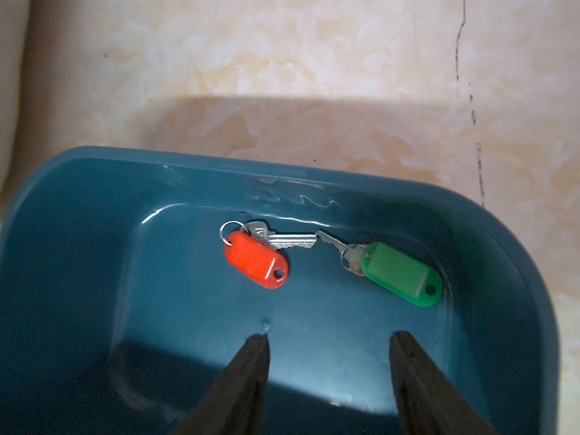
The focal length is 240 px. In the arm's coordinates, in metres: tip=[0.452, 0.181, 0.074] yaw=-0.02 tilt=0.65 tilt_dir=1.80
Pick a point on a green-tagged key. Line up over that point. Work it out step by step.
Green-tagged key: at (409, 278)
Going straight down, the gripper lands at: (344, 317)
Offset right in the image ~ 0.039 m
Offset up in the image ~ 0.023 m
Image right, in the arm's axes = (cos(yaw), sin(yaw)) = (cos(-0.02), sin(-0.02)) = (1.000, -0.020)
Image up, in the arm's axes = (-sin(yaw), cos(yaw)) = (0.020, 1.000)
Move = offset right * image right + offset up * image up = 0.039 * (1.000, -0.020) + 0.023 * (0.020, 1.000) = (0.039, 0.022) m
Target = tip + move = (0.452, 0.181) + (0.039, 0.022) = (0.491, 0.203) m
Length of the move = sqrt(0.039**2 + 0.022**2) = 0.045 m
Lined up before moving (within 0.02 m)? 0.045 >= 0.02, so no
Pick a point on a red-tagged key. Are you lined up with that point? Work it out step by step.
Red-tagged key: at (260, 261)
Going straight down, the gripper lands at: (344, 317)
Offset right in the image ~ -0.054 m
Offset up in the image ~ 0.031 m
Image right, in the arm's axes = (cos(yaw), sin(yaw)) = (cos(-0.02), sin(-0.02)) = (1.000, -0.020)
Image up, in the arm's axes = (-sin(yaw), cos(yaw)) = (0.020, 1.000)
Move = offset right * image right + offset up * image up = -0.054 * (1.000, -0.020) + 0.031 * (0.020, 1.000) = (-0.053, 0.032) m
Target = tip + move = (0.452, 0.181) + (-0.053, 0.032) = (0.399, 0.213) m
Length of the move = sqrt((-0.053)**2 + 0.032**2) = 0.062 m
Lined up (within 0.02 m)? 0.062 >= 0.02, so no
